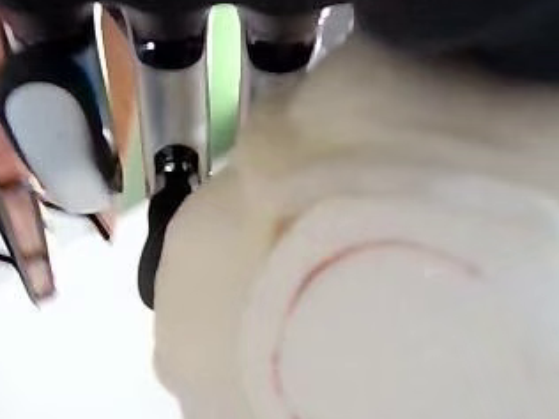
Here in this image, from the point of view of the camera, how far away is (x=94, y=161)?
0.11 meters

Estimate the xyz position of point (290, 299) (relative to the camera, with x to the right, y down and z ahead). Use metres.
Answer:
(0.002, 0.012, 0.073)

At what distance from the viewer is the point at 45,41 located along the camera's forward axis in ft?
0.32

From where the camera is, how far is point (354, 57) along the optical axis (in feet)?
0.24

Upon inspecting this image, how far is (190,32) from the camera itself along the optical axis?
122 millimetres

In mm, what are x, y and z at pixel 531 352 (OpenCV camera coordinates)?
(29, 17, 62)

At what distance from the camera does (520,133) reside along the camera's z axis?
0.213 ft

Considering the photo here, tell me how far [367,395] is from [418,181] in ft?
0.09

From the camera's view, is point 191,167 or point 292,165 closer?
point 292,165

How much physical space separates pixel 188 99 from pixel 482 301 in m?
0.09

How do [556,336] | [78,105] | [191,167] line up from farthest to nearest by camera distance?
[191,167]
[78,105]
[556,336]

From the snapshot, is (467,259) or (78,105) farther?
(78,105)

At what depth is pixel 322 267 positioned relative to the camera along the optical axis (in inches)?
2.77

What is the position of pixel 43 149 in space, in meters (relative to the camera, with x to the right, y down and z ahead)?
(-0.048, -0.012, 0.109)

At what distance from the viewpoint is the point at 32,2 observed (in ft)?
0.29

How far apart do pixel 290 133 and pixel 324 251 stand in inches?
0.72

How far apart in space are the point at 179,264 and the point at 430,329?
0.04 metres

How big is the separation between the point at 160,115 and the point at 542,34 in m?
0.10

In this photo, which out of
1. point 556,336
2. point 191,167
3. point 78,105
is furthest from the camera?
point 191,167

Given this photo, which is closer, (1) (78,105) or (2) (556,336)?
(2) (556,336)

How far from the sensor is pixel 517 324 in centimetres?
6.3

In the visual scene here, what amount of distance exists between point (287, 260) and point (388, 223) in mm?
14

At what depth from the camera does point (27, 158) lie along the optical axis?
111mm
